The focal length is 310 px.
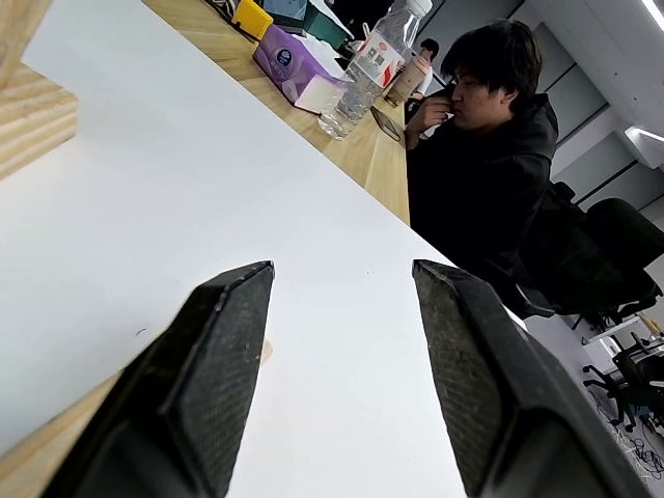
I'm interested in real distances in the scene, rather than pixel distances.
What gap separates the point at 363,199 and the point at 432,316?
0.36 meters

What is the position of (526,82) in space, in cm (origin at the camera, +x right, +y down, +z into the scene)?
(47.6, -45.0, 80.2)

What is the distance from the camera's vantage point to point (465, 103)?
2.792 feet

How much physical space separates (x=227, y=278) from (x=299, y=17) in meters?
1.02

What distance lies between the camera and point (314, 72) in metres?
0.48

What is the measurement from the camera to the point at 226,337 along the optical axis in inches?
2.64

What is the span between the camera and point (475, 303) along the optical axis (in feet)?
0.22

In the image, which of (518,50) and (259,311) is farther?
(518,50)

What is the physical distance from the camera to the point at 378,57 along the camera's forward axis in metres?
0.45

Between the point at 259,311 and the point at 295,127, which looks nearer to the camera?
the point at 259,311

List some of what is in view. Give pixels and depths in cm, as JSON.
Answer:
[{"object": "bottle", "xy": [363, 78], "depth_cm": 46.5}, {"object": "tissue box", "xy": [296, 78], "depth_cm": 49.0}]

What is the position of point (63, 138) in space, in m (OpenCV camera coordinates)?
(-0.152, -0.067, 0.173)

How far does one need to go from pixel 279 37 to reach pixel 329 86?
0.348ft

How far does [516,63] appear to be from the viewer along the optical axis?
787mm

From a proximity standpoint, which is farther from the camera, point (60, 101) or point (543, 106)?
point (543, 106)

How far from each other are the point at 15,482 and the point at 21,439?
13mm

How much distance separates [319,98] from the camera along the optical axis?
51.5cm

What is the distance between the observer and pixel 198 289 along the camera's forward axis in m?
0.07
